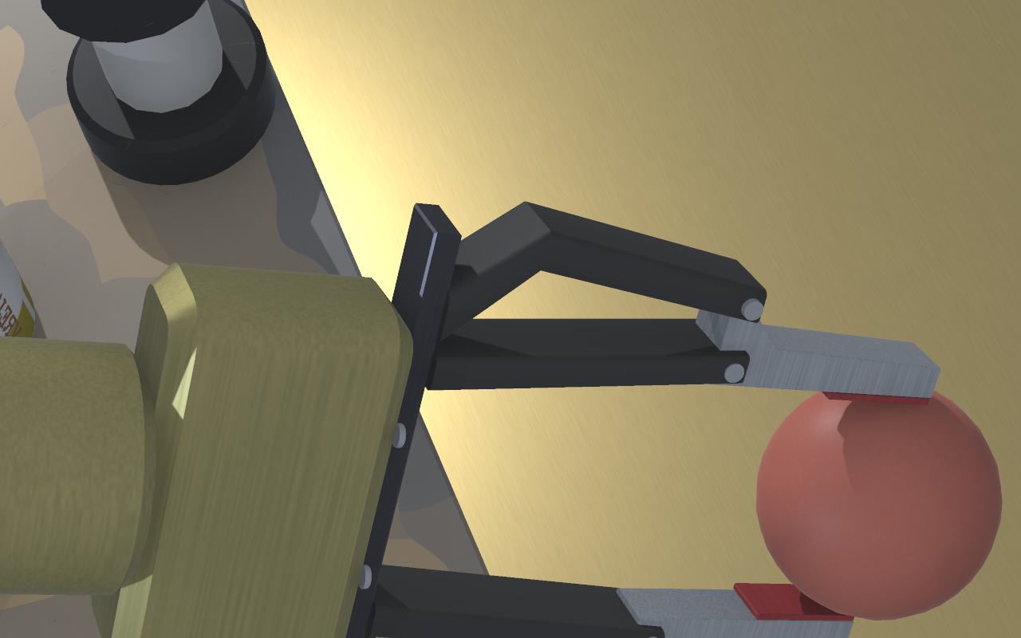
Input: Guess how far the ball at pixel [878, 503] is from the lens.
1: 240 mm
2: 59 mm
3: 118 mm
4: 485 mm
Output: 4
Input: Guess how far point [97, 391] is from the lens.
1: 420 mm
2: 866 mm
Output: 1
Input: Guess how far point [254, 82] is from the lens.
1: 1000 mm
2: 1724 mm
Output: 1
Input: Guess how far point [147, 96] is from the lens.
1: 466 mm
2: 4385 mm
3: 984 mm
4: 2077 mm
Output: 3
Input: Guess how far point [160, 577] is from the lens.
1: 104 mm
2: 51 mm
3: 214 mm
4: 438 mm
Output: 4
Input: Guess how far point [786, 533] is from the lens.
1: 298 mm
2: 498 mm
3: 178 mm
Output: 2
